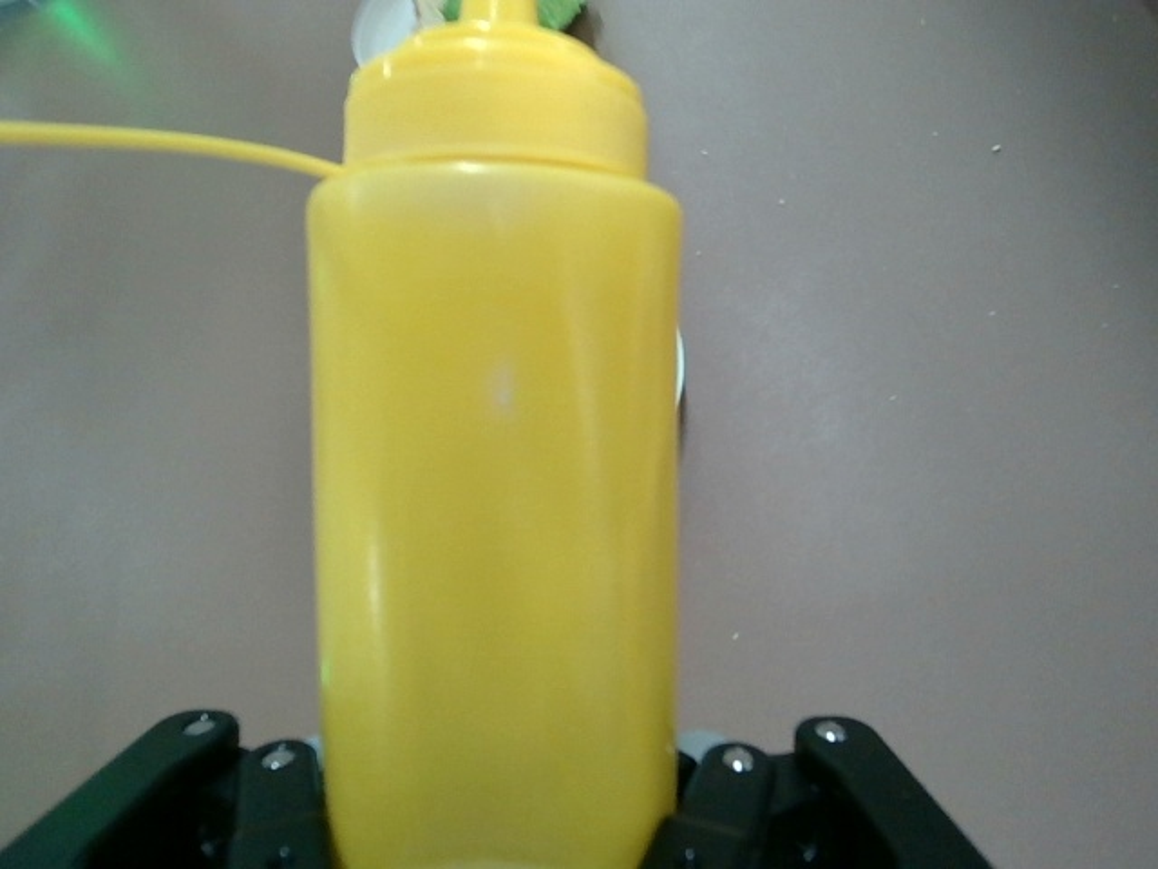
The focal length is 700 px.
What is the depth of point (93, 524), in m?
0.491
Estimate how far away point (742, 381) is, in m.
0.399
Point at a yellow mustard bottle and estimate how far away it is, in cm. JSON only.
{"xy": [496, 243], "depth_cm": 7.9}
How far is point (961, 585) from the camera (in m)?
0.328
